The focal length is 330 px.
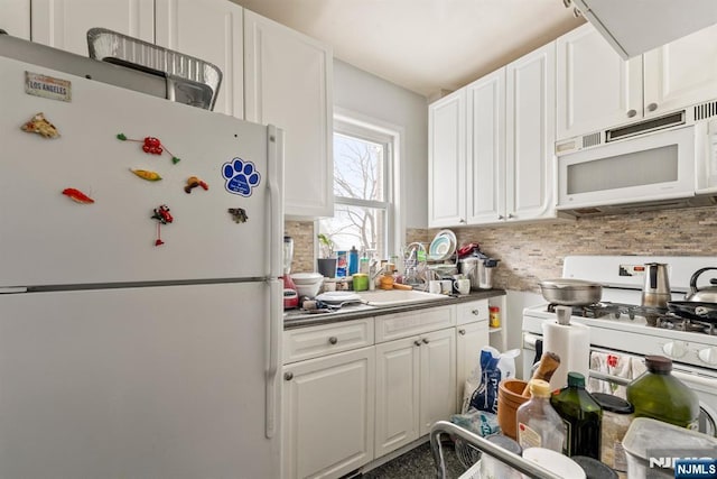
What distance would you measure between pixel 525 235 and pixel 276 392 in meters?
2.06

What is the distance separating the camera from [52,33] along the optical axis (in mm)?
1219

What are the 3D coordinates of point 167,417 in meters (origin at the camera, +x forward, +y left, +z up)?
(0.95, 0.55, -0.51)

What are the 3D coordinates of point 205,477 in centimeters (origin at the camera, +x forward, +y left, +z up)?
(102, 47, -73)

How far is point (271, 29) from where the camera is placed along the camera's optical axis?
175 cm

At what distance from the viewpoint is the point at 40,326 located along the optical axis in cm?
79

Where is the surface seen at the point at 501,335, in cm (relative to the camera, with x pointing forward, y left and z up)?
(243, -105, -71)

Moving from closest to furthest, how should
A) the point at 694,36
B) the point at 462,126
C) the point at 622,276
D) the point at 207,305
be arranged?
the point at 207,305, the point at 694,36, the point at 622,276, the point at 462,126

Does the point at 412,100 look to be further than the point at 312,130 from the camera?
Yes

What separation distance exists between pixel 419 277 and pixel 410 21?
67.7 inches

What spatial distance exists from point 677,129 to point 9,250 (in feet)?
8.24

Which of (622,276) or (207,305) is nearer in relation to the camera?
(207,305)

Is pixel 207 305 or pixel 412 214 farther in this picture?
pixel 412 214

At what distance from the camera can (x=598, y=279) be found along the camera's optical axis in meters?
1.96

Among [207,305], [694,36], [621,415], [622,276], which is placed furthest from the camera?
[622,276]

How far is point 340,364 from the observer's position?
1572 millimetres

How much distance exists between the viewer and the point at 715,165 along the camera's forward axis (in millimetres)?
1455

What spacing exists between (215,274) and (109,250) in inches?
11.1

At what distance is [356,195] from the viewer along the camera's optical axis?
103 inches

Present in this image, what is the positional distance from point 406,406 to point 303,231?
1220 millimetres

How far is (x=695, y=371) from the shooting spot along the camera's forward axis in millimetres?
1239

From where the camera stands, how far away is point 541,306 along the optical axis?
6.10 feet

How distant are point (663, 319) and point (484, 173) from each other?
51.0 inches
